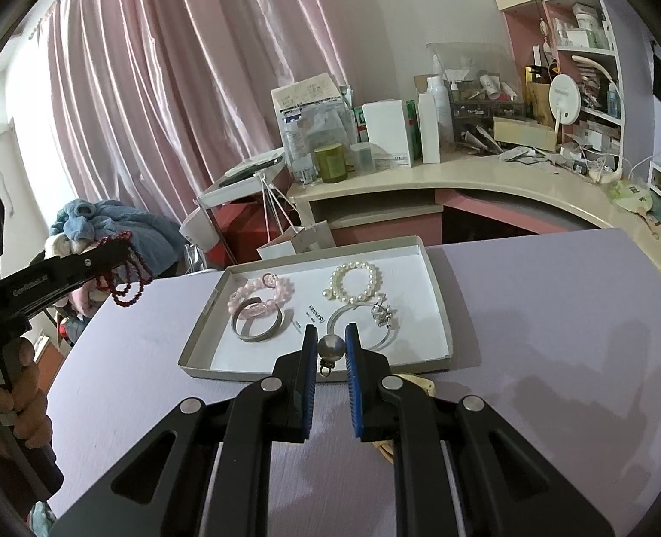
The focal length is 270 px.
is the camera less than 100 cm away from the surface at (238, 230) Yes
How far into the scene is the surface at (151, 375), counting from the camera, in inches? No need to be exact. 11 in
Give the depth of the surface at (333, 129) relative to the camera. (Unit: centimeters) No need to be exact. 64 cm
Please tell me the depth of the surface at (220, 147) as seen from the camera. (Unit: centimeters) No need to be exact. 93 cm
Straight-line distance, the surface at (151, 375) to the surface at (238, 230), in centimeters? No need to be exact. 52 cm
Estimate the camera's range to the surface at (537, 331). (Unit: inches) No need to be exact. 8 in
